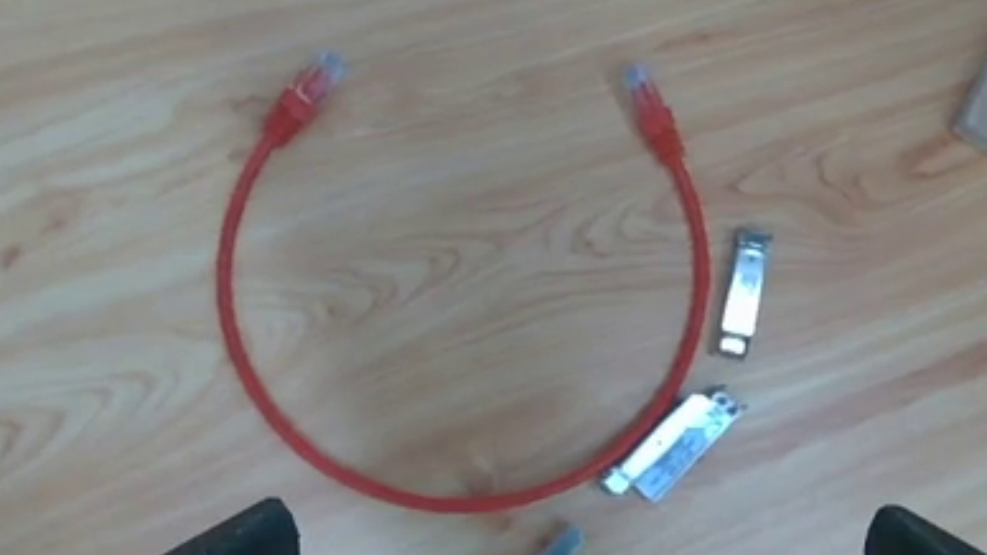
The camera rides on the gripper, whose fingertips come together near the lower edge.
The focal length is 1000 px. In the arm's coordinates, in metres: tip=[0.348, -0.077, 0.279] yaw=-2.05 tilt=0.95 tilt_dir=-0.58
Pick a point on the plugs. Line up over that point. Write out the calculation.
Plugs: pixel (298, 95)
Where the gripper would land: (499, 504)
Error right in the image ≈ -0.083 m
Error up in the image ≈ 0.163 m
Image right, in the arm's axes = (cos(yaw), sin(yaw)) = (cos(-2.05), sin(-2.05)) = (-0.461, -0.887)
Image up, in the arm's axes = (-sin(yaw), cos(yaw)) = (0.887, -0.461)
Move = error right * image right + error up * image up = -0.083 * (-0.461, -0.887) + 0.163 * (0.887, -0.461) = (0.183, -0.002) m
Goal = tip + move = (0.348, -0.077) + (0.183, -0.002) = (0.531, -0.079) m
Distance to move = sqrt(0.183^2 + (-0.002)^2) = 0.183 m
Lined up to begin with (within 0.02 m)? 0.183 >= 0.02, so no
